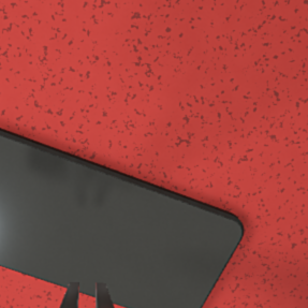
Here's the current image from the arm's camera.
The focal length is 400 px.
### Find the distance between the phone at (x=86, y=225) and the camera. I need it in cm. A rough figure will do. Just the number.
20

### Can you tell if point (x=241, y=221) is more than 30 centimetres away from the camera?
No.

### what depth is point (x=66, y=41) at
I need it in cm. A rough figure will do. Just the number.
19

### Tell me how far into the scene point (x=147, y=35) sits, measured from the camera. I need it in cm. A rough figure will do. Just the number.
19

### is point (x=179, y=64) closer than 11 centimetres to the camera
No.

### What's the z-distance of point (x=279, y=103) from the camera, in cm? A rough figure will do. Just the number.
21

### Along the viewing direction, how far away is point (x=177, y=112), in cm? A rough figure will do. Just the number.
20

